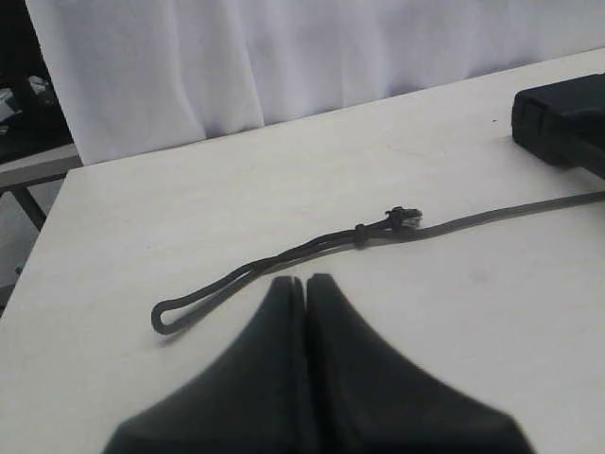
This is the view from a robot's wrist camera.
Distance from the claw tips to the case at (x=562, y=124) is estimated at 42 centimeters.
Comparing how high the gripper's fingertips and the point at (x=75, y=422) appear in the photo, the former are higher.
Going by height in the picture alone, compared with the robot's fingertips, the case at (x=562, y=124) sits higher.
